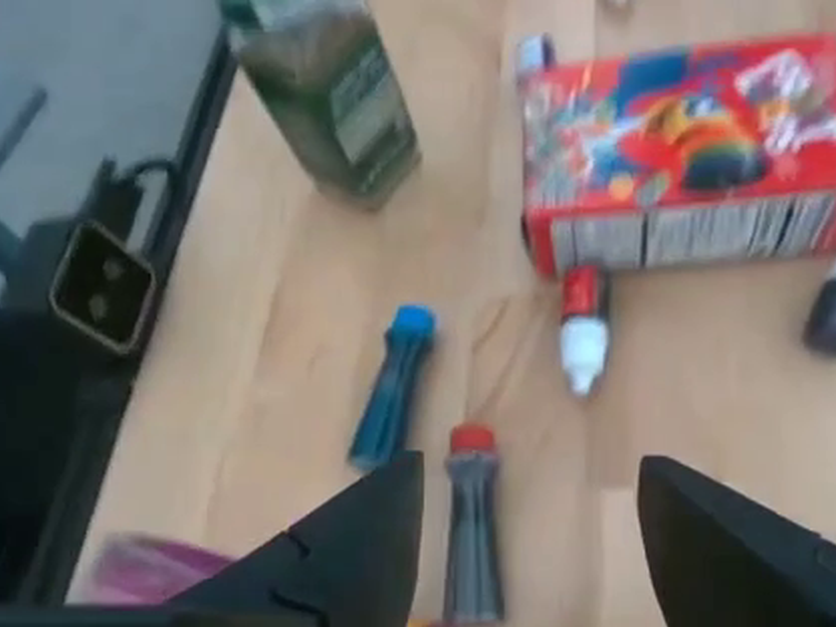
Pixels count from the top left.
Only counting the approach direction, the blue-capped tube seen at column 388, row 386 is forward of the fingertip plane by 12.8 centimetres.
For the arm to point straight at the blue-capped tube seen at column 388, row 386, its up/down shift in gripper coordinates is 3.7 centimetres down.
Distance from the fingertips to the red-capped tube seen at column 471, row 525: 11.2 centimetres.
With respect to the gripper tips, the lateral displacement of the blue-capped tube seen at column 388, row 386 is 4.6 centimetres left.
